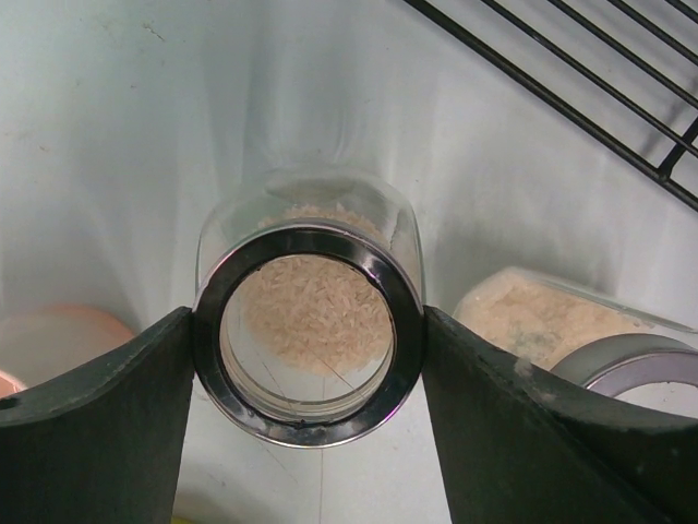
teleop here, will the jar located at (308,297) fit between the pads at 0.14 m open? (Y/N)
Y

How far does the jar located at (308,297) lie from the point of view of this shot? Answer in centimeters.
15.7 cm

